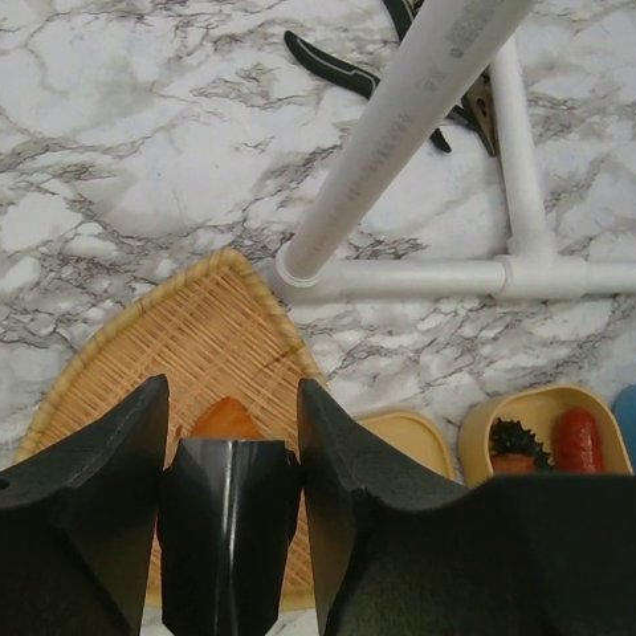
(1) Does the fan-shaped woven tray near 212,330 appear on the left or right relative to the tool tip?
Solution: My answer: left.
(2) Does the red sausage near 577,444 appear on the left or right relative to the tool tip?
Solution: My answer: right.
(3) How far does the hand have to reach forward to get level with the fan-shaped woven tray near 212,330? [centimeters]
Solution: Roughly 14.2 cm ahead of the tips.
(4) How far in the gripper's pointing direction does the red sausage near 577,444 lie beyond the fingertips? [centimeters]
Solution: Looks like 8.5 cm.
